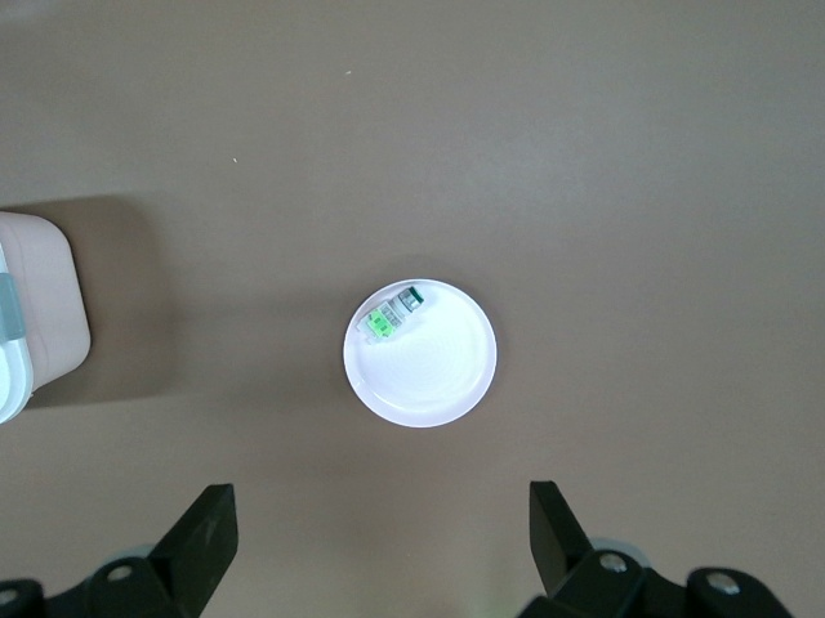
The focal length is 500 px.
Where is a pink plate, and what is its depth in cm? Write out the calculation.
Pixel: (438, 375)
Endpoints: (367, 300), (473, 407)
Apparent size = √((473 − 367)² + (407 − 300)²) = 151 px
Real size ≈ 18.4 cm
Depth = focal length × real size / apparent size = 500 × 18.4 / 151 = 60.9 cm
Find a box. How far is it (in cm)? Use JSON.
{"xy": [31, 322], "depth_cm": 51.5}
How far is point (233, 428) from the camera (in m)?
0.648
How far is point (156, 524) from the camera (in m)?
0.678
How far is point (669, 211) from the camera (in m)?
0.579
